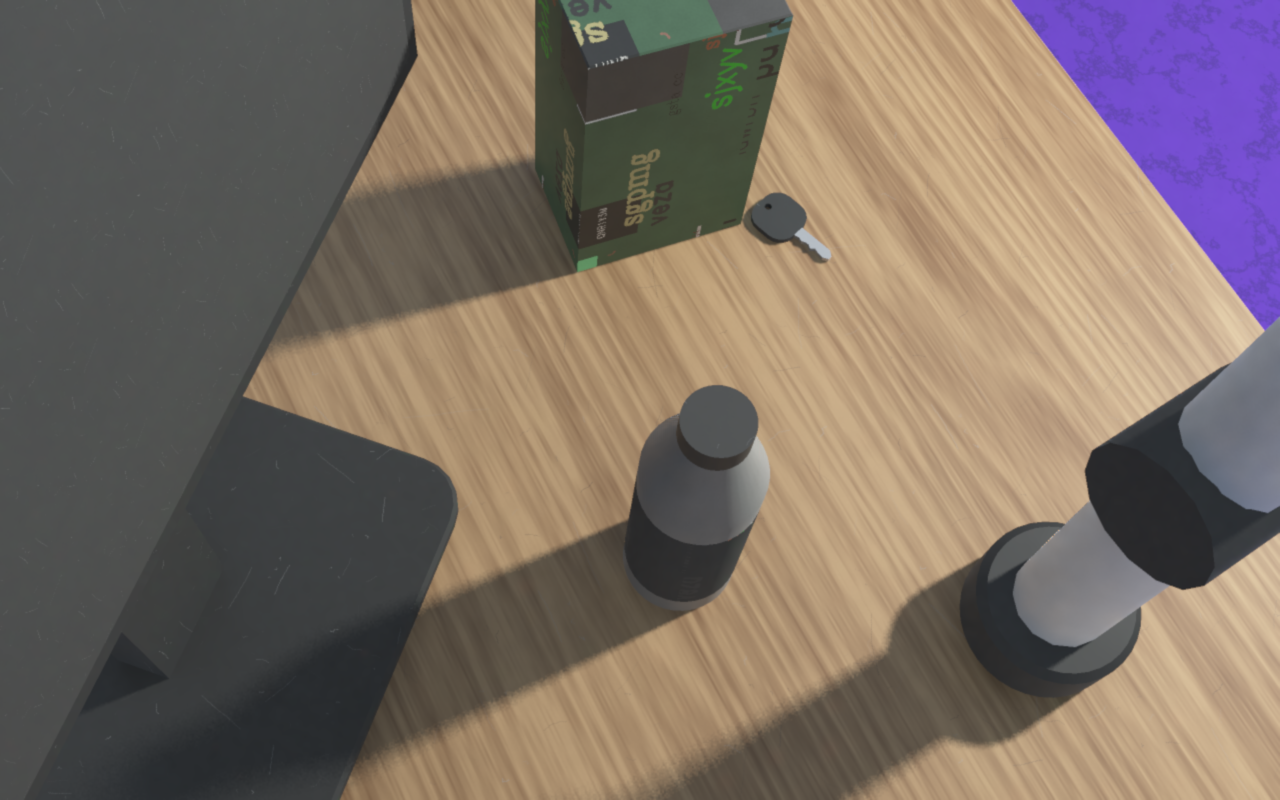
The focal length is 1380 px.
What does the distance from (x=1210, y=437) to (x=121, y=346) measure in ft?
1.154

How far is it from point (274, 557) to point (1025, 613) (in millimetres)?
344

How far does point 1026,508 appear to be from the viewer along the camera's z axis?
68.9 cm

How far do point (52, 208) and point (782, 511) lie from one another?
396mm

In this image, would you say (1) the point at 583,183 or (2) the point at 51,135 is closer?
(2) the point at 51,135

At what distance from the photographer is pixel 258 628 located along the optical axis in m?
0.628

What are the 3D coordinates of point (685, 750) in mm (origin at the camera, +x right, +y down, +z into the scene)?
(21, 159, 628)

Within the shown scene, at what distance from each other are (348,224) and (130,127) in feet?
1.082

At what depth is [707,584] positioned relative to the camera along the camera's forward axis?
0.622 m

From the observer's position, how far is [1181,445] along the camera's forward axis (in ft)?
1.531

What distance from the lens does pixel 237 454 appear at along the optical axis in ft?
2.172

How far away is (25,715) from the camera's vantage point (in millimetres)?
461

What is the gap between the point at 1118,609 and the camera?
22.48 inches

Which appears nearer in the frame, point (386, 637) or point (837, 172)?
point (386, 637)

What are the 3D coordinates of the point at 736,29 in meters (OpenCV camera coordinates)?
(0.041, -0.157, 0.588)

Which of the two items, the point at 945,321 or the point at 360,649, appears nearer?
the point at 360,649

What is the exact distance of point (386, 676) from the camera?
24.56 inches
